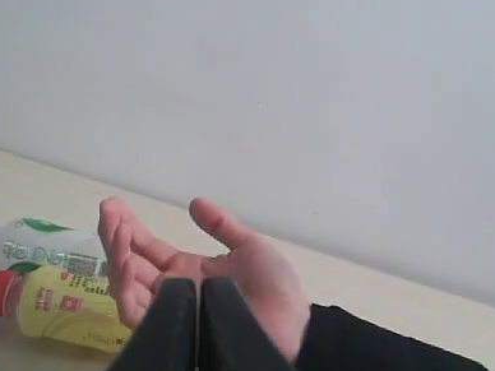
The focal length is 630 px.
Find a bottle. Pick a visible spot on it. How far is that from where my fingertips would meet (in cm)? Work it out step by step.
Where the fingertips would meet: pixel (202, 324), depth ≈ 12.0 cm
Bottle: pixel (56, 304), depth ≈ 53.6 cm
Forward = object depth - fingertip depth = 53.6 - 12.0 = 41.6 cm
Right of the fingertips ≈ -11.9 cm
Down from the fingertips ≈ 9.9 cm
Straight-line distance = √(forward² + right² + down²) = √(41.6² + (-11.9)² + 9.9²) = 44.4 cm
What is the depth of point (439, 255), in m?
0.73
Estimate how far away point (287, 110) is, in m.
0.74
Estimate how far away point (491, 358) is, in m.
0.62
